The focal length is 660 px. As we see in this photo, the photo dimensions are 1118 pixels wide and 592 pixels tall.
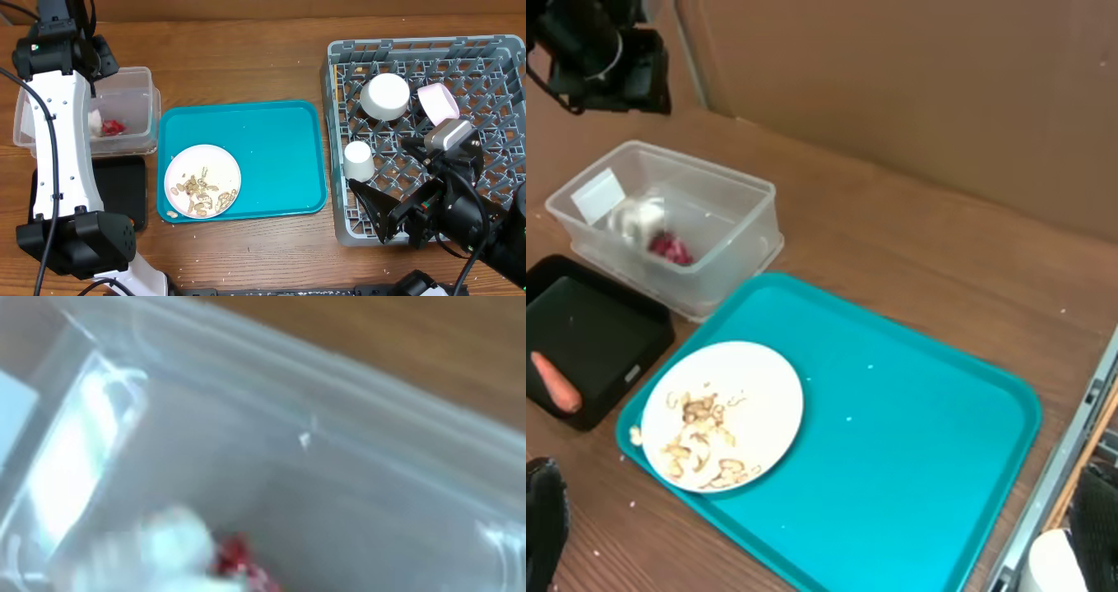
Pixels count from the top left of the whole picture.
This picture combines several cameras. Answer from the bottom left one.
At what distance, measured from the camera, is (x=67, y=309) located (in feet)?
1.246

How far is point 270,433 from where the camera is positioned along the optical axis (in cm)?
38.6

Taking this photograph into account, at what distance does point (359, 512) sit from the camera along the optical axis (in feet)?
1.193

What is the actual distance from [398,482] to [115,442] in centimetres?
17.1

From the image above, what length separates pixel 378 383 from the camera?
27.8 cm

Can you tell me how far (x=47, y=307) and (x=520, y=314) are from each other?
26.7 centimetres

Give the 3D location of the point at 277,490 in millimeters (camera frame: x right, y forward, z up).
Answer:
(9, 378, -27)

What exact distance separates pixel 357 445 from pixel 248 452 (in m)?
0.064

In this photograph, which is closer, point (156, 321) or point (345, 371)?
point (345, 371)

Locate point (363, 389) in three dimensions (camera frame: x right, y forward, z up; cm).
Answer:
(4.4, 28.0, 2.3)

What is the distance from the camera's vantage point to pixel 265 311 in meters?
0.418

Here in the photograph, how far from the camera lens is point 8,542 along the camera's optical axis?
0.406m

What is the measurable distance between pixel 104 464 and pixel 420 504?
0.190m

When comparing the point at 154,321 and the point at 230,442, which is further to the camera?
the point at 230,442

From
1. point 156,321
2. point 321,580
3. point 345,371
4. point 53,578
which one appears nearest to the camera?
point 345,371

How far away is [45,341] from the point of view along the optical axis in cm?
39.0

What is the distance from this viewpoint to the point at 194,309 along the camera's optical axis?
307 mm
